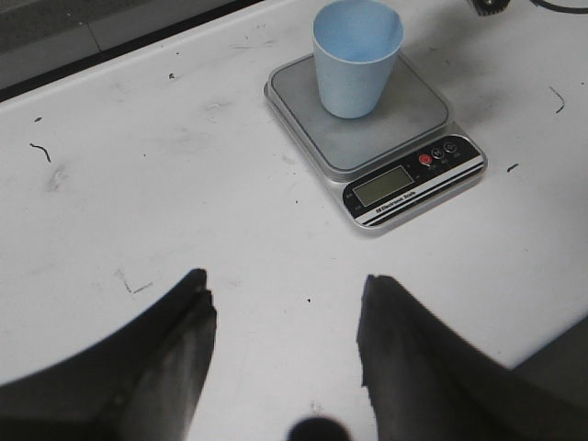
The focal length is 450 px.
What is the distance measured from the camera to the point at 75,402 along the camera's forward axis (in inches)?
2.46

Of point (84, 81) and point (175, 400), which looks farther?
point (84, 81)

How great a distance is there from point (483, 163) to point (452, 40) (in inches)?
7.39

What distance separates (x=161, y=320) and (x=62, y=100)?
19.03 inches

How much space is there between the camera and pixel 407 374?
91 millimetres

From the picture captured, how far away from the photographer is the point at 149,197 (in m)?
0.434

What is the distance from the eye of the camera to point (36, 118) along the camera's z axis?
484 mm

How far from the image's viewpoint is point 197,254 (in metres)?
0.404

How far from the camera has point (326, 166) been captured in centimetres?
40.7

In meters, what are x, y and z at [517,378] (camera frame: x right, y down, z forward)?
(0.037, 0.029, 0.075)

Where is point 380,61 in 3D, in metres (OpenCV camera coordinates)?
(0.067, -0.108, 0.352)

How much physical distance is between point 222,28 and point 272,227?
277 millimetres

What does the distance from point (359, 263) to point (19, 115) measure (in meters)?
0.392

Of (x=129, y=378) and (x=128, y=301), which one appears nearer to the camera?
(x=129, y=378)

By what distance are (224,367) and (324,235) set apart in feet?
0.460

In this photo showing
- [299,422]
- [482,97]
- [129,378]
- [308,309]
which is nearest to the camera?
[129,378]

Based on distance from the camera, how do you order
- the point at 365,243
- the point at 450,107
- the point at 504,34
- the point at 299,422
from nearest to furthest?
the point at 299,422
the point at 365,243
the point at 450,107
the point at 504,34

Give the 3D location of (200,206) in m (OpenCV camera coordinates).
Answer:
(-0.089, 0.006, 0.429)

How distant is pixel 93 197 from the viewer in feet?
1.425

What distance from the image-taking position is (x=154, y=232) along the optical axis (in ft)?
1.362

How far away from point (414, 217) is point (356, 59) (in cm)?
16.0

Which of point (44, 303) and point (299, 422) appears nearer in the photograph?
point (299, 422)

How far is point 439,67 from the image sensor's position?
1.681 ft
